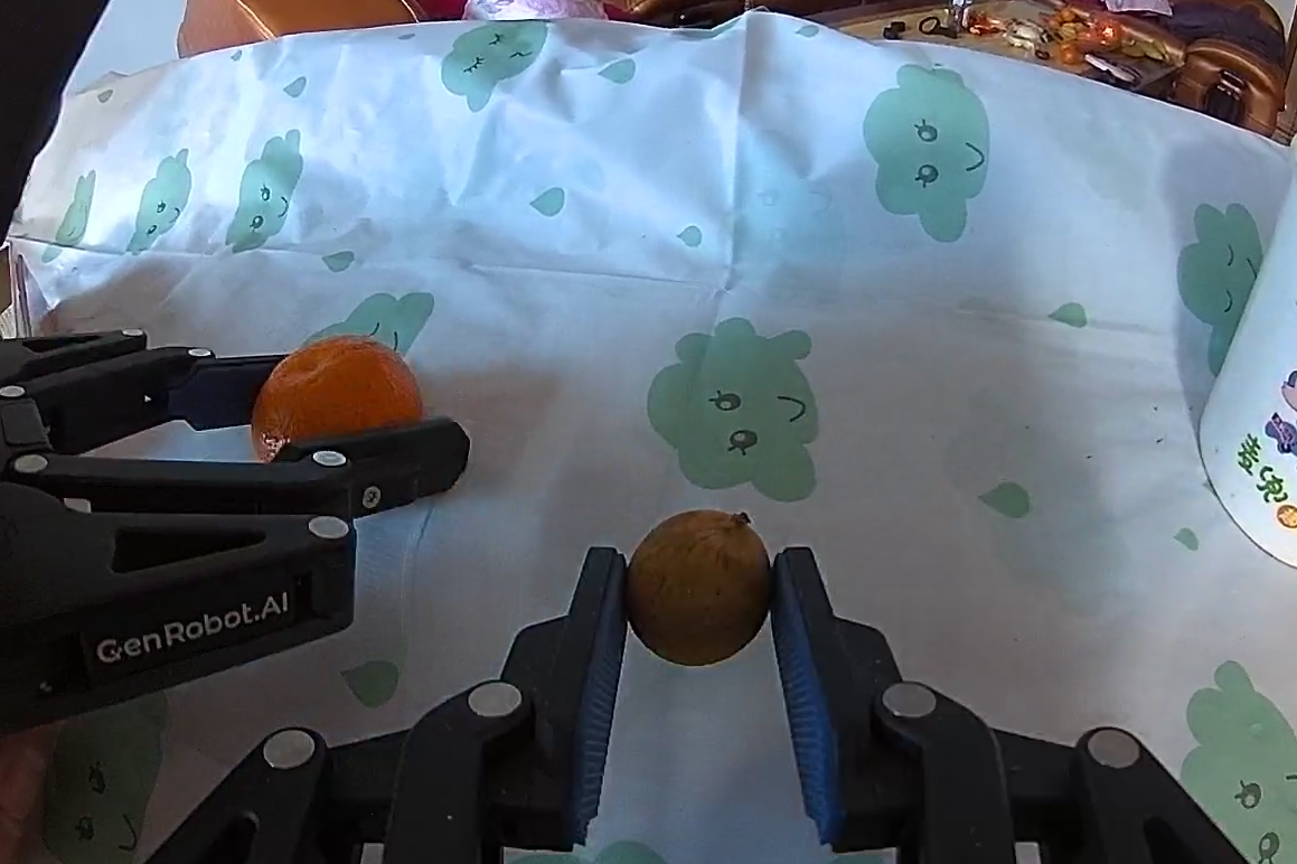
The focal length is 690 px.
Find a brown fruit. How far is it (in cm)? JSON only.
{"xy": [697, 584], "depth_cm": 10.8}
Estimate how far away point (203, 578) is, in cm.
7.3
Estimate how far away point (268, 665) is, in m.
0.13
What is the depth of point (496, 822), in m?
0.06
